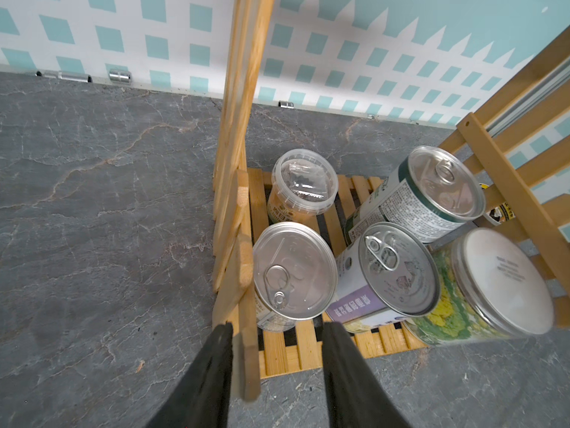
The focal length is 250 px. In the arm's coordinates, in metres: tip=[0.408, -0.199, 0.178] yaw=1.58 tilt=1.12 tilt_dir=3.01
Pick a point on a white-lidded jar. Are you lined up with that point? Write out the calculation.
White-lidded jar: at (304, 177)
Spot straight below the gripper: (225, 368)
Gap right in the image ≈ 0.053 m
Gap up in the image ≈ 0.152 m
Image right, in the arm's axes = (cos(yaw), sin(yaw)) = (cos(1.58), sin(1.58)) = (-0.009, 1.000)
Image up, in the arm's axes = (-sin(yaw), cos(yaw)) = (-1.000, -0.009)
Move = gap right * image right + gap up * image up = 0.053 * (-0.009, 1.000) + 0.152 * (-1.000, -0.009) = (-0.152, 0.052) m
Target = tip + move = (0.408, -0.199) + (-0.152, 0.052) = (0.256, -0.147) m
Length of the move = sqrt((-0.152)^2 + 0.052^2) = 0.161 m
Lined up (within 0.02 m)? 0.161 >= 0.02, so no
